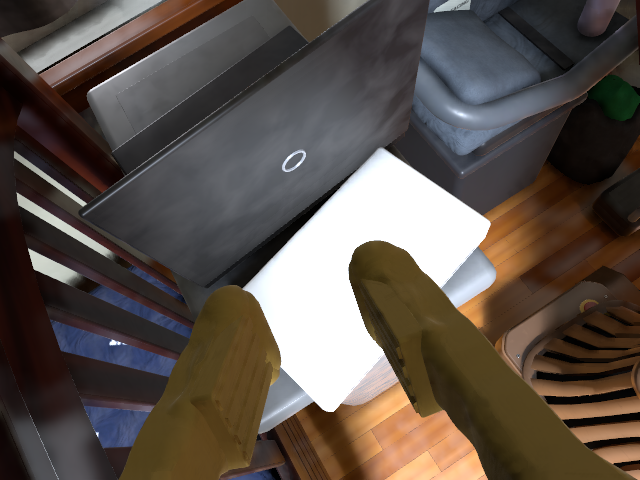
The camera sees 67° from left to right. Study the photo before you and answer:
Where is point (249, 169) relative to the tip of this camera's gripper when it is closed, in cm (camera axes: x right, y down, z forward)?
(-5.6, -7.7, 26.0)

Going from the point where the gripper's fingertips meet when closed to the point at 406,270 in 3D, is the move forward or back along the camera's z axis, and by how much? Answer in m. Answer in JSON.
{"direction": "back", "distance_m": 0.018}

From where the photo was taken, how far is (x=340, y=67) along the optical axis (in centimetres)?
36.4

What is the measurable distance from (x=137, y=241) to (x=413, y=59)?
0.285m

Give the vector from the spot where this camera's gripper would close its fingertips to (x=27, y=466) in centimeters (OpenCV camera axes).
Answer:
(-15.2, 10.0, 11.9)

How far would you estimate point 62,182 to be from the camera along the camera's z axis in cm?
66.2

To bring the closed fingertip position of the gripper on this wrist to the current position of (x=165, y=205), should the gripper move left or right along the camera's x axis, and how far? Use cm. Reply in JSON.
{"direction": "left", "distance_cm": 11.2}

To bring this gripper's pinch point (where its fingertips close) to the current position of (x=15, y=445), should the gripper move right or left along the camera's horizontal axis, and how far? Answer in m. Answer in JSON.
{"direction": "left", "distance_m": 0.160}

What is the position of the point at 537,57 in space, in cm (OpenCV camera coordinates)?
(44.7, -37.5, 98.8)

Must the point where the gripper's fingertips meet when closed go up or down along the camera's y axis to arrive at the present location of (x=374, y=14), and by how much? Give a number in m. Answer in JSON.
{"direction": "up", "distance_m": 0.179}

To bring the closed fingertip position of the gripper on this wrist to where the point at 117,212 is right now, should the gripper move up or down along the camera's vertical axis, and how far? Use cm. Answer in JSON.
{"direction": "up", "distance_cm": 3.8}

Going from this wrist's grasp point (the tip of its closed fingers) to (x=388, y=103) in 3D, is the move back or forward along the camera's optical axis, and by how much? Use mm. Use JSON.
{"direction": "forward", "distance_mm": 337}

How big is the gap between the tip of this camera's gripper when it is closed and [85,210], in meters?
0.228

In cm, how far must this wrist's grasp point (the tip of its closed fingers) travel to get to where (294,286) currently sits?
36.2

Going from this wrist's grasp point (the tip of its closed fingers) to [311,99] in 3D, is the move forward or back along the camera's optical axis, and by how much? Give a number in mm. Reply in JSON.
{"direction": "forward", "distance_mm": 238}

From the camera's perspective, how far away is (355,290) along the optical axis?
0.408ft

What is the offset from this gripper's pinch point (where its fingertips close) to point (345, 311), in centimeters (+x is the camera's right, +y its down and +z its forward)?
(2.7, 5.1, 34.2)

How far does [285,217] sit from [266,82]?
22.2 centimetres

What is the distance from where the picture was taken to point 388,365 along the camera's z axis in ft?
2.536

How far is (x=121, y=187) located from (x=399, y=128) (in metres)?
0.333
